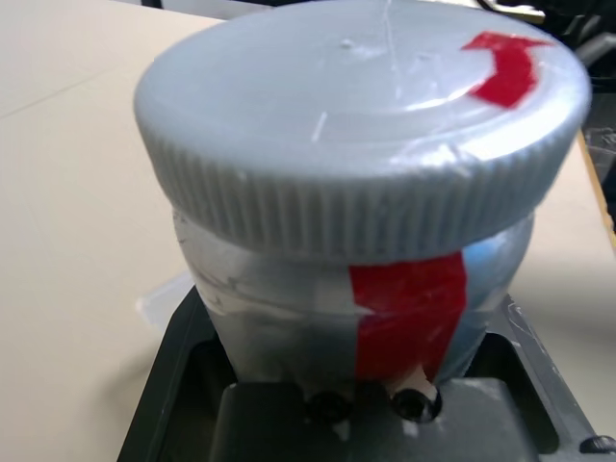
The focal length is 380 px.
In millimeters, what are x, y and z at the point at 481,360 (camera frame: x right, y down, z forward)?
(38, 28, 83)

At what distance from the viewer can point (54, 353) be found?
20.5cm

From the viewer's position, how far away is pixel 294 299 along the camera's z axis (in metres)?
0.057

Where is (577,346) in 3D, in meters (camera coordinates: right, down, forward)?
(0.171, 0.072, 0.241)

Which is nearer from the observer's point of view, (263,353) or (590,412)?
(263,353)

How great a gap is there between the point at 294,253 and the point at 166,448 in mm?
42

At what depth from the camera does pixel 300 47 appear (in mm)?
63

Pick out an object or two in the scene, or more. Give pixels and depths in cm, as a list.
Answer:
- small silvery-grey bottle (356, 192): 4.5 cm

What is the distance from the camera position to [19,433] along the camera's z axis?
0.582ft

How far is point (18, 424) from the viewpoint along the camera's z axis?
7.07 inches

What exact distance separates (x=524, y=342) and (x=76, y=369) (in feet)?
0.696

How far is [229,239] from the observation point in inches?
2.17

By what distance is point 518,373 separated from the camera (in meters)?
0.073

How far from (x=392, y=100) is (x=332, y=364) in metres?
0.042

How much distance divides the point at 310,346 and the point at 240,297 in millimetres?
14

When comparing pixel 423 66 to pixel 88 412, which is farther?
pixel 88 412

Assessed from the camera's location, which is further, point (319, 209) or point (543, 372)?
point (543, 372)

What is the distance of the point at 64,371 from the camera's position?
0.199 m
